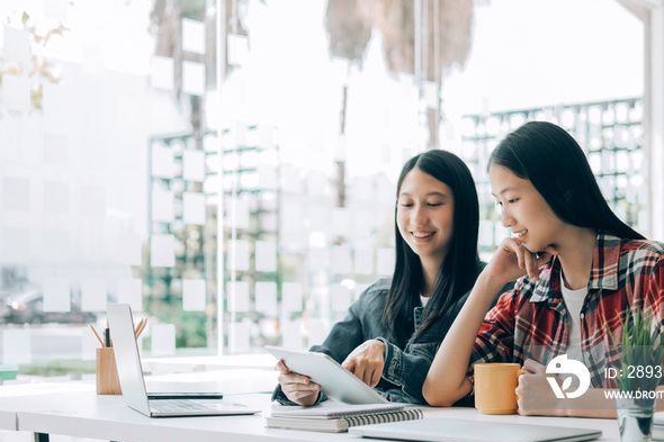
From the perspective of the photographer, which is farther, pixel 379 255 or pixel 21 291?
pixel 379 255

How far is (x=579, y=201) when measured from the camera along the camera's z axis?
1.66 m

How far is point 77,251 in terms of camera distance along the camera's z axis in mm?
3245

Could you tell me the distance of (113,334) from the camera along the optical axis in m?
1.70

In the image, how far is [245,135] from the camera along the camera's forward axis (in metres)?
3.90

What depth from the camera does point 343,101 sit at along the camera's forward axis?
14.5 ft

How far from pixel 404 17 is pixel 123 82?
1.87 meters

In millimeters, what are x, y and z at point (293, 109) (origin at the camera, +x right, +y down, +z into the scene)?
(-174, -498, 4128)

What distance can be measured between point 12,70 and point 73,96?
0.26 metres

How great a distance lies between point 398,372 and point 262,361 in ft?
4.76

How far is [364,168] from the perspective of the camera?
452 cm

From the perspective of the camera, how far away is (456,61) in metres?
5.07

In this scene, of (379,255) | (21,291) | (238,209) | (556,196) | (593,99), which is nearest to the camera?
(556,196)

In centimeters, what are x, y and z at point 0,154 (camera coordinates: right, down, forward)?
(-109, -22, 304)

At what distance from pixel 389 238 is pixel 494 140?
3.15ft

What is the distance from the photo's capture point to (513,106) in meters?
5.35

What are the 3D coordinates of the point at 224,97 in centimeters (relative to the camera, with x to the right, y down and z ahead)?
(-44, -51, 381)

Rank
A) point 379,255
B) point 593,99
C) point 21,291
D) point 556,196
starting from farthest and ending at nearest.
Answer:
point 593,99, point 379,255, point 21,291, point 556,196

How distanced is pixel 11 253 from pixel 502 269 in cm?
190

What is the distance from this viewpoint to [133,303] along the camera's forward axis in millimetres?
3416

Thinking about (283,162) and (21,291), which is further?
(283,162)

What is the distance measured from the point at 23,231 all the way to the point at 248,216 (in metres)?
1.07

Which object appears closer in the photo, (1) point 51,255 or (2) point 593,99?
(1) point 51,255
